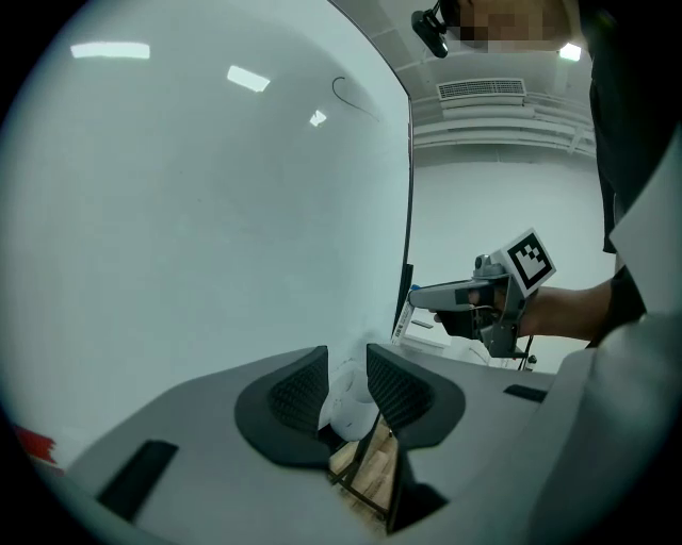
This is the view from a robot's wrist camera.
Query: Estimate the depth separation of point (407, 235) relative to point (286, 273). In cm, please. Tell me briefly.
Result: by 21.2 cm
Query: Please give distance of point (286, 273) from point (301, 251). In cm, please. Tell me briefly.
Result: Close to 2.7 cm.
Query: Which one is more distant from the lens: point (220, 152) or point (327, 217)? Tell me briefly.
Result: point (327, 217)
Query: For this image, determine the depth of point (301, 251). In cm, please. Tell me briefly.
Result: Around 16.4 cm.
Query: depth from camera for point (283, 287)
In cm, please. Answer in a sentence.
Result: That's 15.4 cm.
